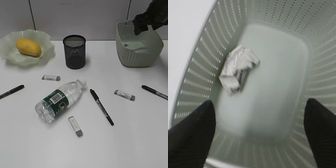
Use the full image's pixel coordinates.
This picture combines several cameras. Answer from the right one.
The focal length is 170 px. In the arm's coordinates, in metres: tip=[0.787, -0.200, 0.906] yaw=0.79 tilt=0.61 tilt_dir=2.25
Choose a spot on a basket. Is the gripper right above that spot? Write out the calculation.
Basket: pixel (325, 90)
Going straight down, the gripper lands at: (253, 110)
Gap right in the picture ≈ 0.081 m
Gap up in the picture ≈ 0.022 m
Picture right, in the arm's axes = (cos(yaw), sin(yaw)) = (cos(0.79), sin(0.79)) = (0.704, 0.710)
Picture up, in the arm's axes = (-sin(yaw), cos(yaw)) = (-0.710, 0.704)
Move = gap right · picture right + gap up · picture up = 0.081 · (0.704, 0.710) + 0.022 · (-0.710, 0.704) = (0.041, 0.073) m
Goal = tip + move = (0.787, -0.200) + (0.041, 0.073) = (0.828, -0.127) m
Distance to move = √(0.041² + 0.073²) = 0.084 m
Lined up (within 0.02 m)? 0.084 ≥ 0.02, so no
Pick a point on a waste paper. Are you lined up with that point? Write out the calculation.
Waste paper: pixel (238, 69)
Going straight down, the gripper lands at: (253, 110)
Gap right in the picture ≈ -0.022 m
Gap up in the picture ≈ 0.057 m
Picture right, in the arm's axes = (cos(yaw), sin(yaw)) = (cos(0.79), sin(0.79)) = (0.704, 0.710)
Picture up, in the arm's axes = (-sin(yaw), cos(yaw)) = (-0.710, 0.704)
Move = gap right · picture right + gap up · picture up = -0.022 · (0.704, 0.710) + 0.057 · (-0.710, 0.704) = (-0.056, 0.025) m
Goal = tip + move = (0.787, -0.200) + (-0.056, 0.025) = (0.731, -0.175) m
Distance to move = √((-0.056)² + 0.025²) = 0.061 m
Lined up (within 0.02 m)? 0.061 ≥ 0.02, so no
